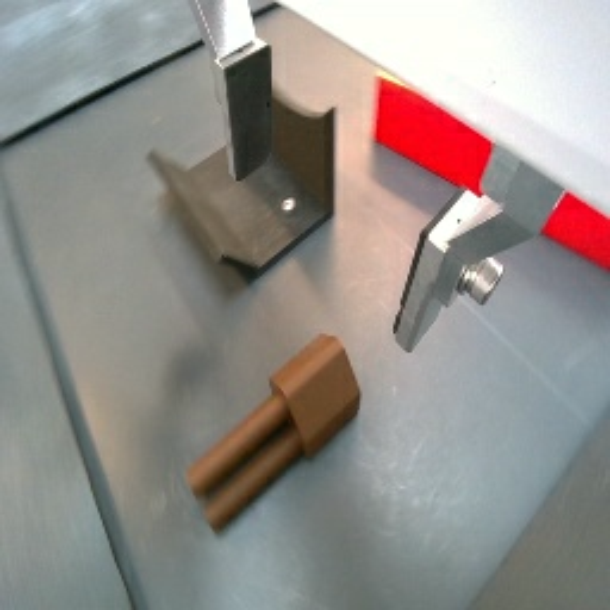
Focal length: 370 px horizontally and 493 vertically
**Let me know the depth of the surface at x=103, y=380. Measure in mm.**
approx. 257 mm

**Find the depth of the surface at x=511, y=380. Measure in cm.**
approx. 23.7 cm

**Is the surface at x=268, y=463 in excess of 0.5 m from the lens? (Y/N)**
N

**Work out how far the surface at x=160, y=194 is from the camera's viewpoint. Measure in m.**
approx. 0.342 m

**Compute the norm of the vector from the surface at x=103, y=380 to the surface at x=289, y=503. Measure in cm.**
approx. 14.5 cm

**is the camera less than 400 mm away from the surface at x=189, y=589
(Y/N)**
Y

